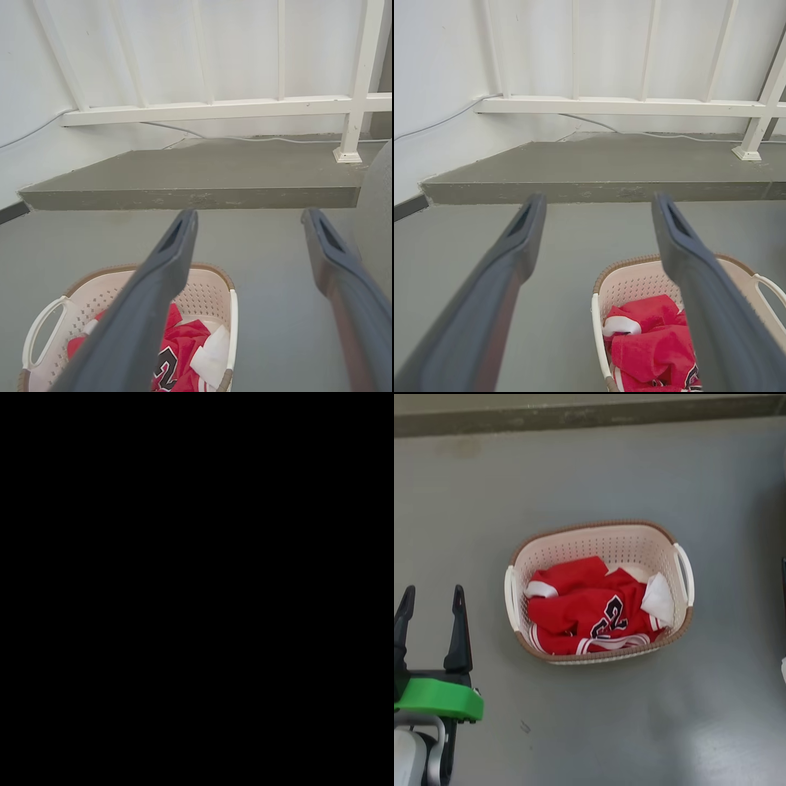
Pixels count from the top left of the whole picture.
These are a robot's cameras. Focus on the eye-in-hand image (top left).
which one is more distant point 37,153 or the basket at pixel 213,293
Point 37,153
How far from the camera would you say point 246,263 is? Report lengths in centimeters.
Around 61.8 cm
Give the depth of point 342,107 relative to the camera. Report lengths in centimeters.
Around 66.5 cm
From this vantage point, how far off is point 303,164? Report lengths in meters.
Around 0.775 m
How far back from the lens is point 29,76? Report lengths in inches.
Around 31.6 in
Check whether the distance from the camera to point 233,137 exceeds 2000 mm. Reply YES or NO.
NO
